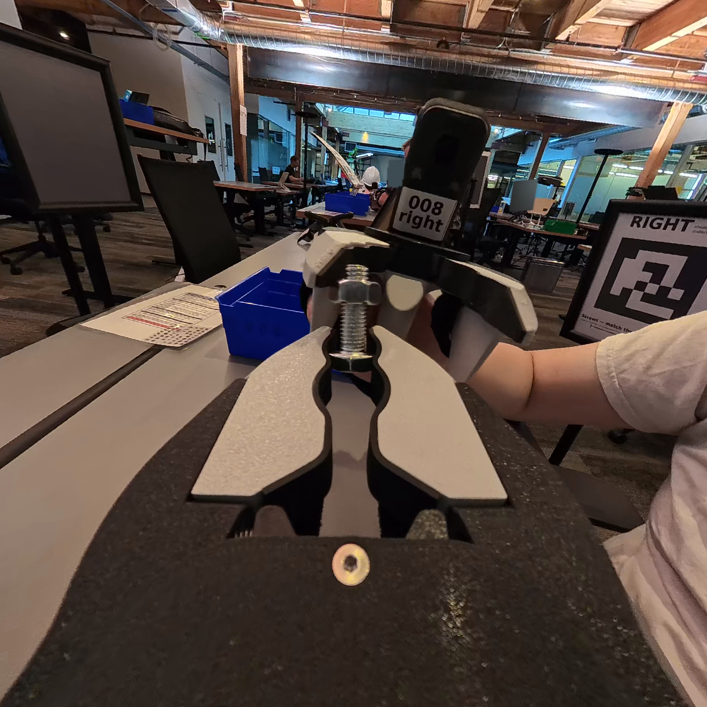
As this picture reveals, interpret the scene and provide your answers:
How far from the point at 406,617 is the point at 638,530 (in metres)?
0.461

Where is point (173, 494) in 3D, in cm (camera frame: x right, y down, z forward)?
(-3.7, 2.9, 6.3)

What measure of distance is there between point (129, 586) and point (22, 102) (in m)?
0.951

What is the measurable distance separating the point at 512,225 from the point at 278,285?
4.441 metres

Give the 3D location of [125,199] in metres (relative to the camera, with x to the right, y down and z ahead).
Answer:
(-0.593, -0.400, 0.792)

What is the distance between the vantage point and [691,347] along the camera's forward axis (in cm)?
28.3

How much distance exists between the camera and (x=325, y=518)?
0.290 meters

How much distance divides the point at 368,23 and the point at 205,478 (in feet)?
21.421

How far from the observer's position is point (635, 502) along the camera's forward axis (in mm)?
1248

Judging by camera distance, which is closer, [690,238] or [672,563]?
[672,563]

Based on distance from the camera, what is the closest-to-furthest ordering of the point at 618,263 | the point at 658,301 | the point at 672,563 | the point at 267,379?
the point at 267,379, the point at 672,563, the point at 658,301, the point at 618,263

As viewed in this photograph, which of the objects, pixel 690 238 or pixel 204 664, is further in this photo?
pixel 690 238

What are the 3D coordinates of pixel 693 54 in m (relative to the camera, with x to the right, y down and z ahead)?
(4.946, -4.353, 4.400)

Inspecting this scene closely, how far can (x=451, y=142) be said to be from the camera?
186 mm

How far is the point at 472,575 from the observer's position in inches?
1.93

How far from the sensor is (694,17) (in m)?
3.542

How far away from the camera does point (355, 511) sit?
0.989 feet

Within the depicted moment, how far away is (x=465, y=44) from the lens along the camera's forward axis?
180.67 inches

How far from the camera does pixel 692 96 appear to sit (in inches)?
175.98

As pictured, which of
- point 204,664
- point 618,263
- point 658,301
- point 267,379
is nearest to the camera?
point 204,664

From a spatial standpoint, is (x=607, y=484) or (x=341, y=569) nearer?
(x=341, y=569)

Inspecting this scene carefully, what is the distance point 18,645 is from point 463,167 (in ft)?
1.339

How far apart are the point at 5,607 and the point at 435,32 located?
6826mm
